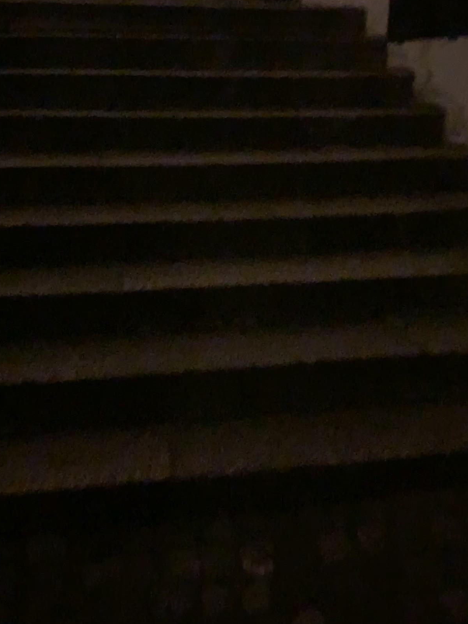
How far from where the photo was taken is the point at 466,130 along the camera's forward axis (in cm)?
284

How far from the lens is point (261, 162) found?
8.73 ft

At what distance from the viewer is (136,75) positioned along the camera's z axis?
10.4ft

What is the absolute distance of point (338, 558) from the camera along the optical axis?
1595mm

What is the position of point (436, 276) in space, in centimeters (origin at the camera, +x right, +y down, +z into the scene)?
(77, -14, 237)

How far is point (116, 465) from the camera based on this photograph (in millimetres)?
1729

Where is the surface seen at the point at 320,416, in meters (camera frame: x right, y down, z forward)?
(0.27, 0.33, 1.97)

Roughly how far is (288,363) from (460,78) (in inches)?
67.9

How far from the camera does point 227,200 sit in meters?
2.45

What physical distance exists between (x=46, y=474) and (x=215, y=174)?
1.42 meters

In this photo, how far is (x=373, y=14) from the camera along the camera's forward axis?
3.60 m

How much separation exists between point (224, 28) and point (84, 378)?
230 cm

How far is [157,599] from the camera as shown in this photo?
1.47 meters

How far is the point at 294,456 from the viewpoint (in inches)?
71.5

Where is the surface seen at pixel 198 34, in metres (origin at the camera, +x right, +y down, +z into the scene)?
(-0.19, -1.49, 3.29)

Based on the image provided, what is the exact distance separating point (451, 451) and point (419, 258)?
0.81m
